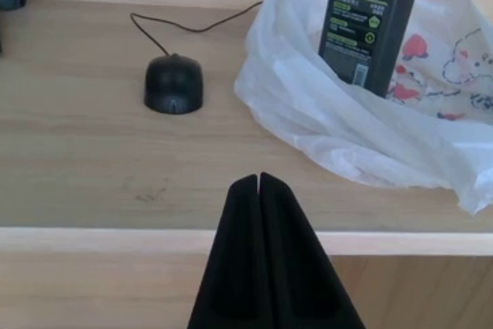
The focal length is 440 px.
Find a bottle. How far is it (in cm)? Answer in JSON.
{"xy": [363, 30], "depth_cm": 34.3}
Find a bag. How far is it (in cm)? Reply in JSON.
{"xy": [430, 91], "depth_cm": 41.8}
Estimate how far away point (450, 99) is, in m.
0.402
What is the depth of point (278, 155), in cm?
31.0
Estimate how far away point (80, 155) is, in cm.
29.4
